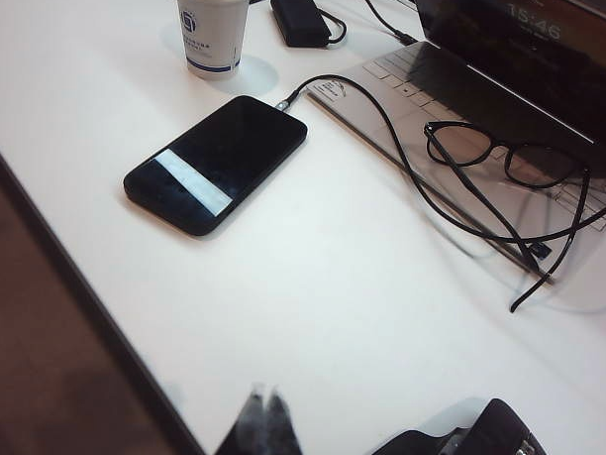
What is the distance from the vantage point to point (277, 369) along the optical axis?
27.9 centimetres

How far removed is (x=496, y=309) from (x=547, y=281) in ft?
0.189

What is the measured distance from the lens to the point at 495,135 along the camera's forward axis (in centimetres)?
45.9

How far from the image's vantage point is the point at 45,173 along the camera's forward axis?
13.73 inches

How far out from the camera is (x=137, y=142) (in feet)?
1.267

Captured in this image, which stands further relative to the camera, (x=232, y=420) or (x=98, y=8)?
(x=98, y=8)

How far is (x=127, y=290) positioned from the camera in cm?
29.7

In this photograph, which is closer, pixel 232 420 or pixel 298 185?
pixel 232 420

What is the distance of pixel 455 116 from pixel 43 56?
0.418 meters

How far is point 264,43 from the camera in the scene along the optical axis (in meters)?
0.522

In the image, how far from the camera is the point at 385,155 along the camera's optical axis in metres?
0.424

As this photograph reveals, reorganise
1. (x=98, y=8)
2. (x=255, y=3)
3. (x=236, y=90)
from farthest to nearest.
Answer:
(x=255, y=3) → (x=98, y=8) → (x=236, y=90)

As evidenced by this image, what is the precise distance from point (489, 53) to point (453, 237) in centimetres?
23.3

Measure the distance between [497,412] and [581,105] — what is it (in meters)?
0.326

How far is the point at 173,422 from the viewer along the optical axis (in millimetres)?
257

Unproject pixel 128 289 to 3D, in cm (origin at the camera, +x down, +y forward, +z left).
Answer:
(4.1, 29.8, 11.5)

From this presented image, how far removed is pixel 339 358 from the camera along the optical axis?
0.289 m

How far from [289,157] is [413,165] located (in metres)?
0.114

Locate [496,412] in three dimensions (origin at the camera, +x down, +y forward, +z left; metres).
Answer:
(0.102, 0.251, -0.107)

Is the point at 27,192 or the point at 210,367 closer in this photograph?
the point at 210,367

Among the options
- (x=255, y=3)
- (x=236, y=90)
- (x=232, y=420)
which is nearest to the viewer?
(x=232, y=420)

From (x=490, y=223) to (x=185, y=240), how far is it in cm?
24.9

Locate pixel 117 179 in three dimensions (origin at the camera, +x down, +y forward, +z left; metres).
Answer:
(-0.037, 0.356, 0.146)
